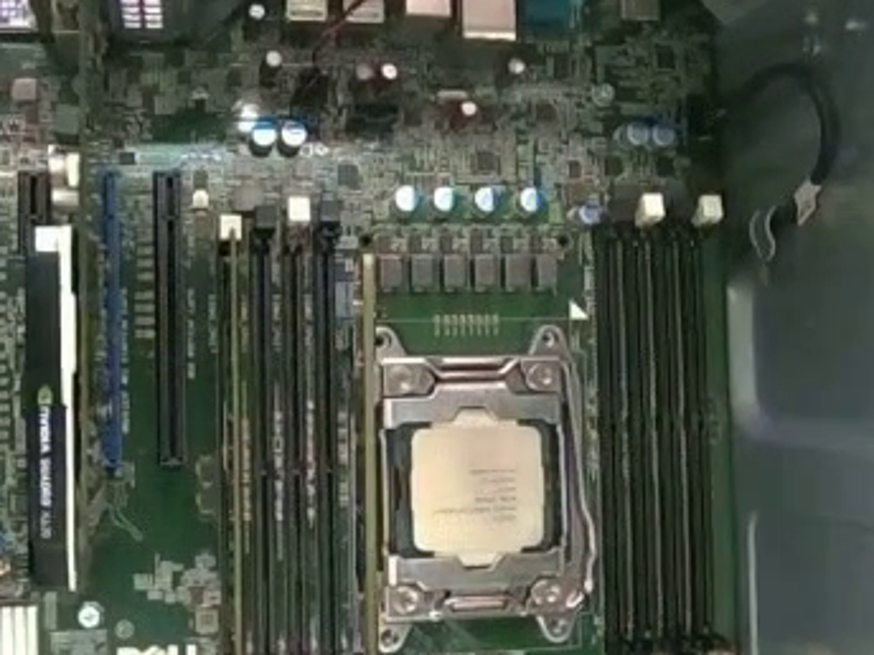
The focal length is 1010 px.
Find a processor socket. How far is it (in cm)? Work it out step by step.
Pixel: (491, 529)
Opposite edges: (484, 357), (488, 616)
Size in the image = √((488 - 484)² + (616 - 357)²) = 259 px
Physical size ≈ 8.3 cm
Depth = focal length · physical size / size in the image = 1010 · 8.3 / 259 = 32.4 cm
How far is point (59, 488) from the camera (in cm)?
24.1
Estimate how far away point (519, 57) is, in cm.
33.5
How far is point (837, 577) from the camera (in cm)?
28.8
